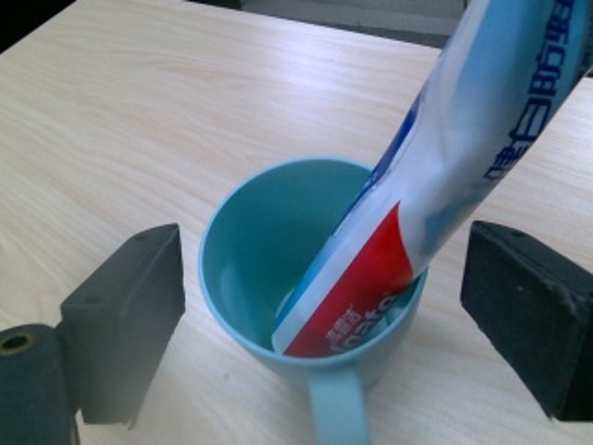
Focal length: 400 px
| the surface at 208,143 or the surface at 110,249 farther away | surface at 208,143 |
| lens-to-surface at 338,310 distance (mm) | 145 |
| tube pixel | 441,177 |
| the mug located at 252,253 observed depth (mm) | 190 |
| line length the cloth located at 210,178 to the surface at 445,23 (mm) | No cloth in this image |
